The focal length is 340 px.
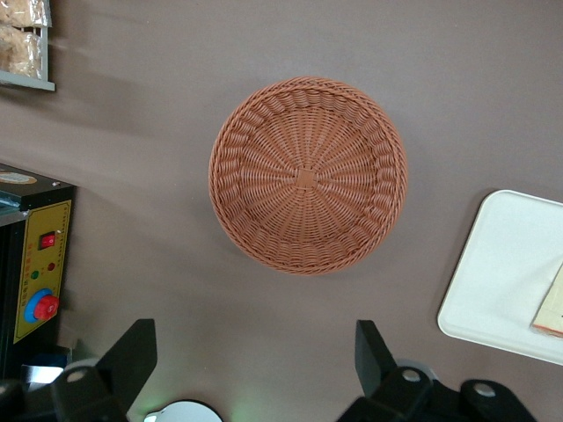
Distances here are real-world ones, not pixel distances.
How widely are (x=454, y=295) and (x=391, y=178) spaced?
247 mm

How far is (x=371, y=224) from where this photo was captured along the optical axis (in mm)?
529

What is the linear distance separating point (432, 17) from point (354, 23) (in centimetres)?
11.3

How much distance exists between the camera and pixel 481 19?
1.607 ft

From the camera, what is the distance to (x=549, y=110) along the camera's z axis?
50.8 cm

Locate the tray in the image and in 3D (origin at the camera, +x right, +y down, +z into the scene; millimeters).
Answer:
(500, 272), at (362, 96, 565)

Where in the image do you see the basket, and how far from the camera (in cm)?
[231,176], 54.2 cm

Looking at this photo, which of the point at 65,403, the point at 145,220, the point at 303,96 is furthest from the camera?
the point at 145,220

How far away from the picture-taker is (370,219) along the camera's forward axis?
0.534 meters

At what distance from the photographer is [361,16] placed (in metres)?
0.501

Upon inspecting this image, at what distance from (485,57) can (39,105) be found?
71.3cm

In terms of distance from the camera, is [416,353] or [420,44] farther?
[416,353]

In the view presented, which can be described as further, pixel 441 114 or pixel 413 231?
pixel 413 231

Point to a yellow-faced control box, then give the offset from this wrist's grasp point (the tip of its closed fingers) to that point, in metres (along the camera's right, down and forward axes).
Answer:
(31, 254), offset (-0.379, 0.008, 0.361)

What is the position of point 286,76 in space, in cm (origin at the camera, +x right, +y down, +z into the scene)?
(0.4, -21.6, 52.7)

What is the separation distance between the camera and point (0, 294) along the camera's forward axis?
19.79 inches

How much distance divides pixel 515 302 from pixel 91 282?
2.472ft

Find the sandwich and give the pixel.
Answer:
[551,309]

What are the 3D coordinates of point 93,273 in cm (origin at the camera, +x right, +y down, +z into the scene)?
(-35.3, 10.8, 62.9)

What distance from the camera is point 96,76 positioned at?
0.552 meters

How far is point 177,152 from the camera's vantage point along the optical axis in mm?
568
